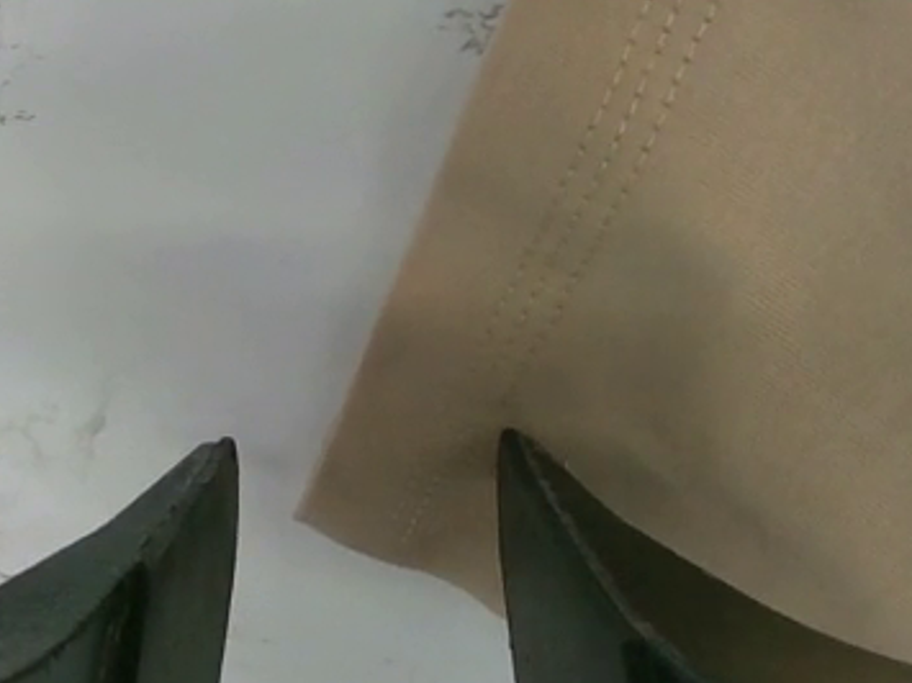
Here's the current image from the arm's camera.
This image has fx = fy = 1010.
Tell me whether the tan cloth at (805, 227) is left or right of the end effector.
right
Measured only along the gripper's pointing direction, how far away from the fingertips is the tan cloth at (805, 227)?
about 0.5 centimetres
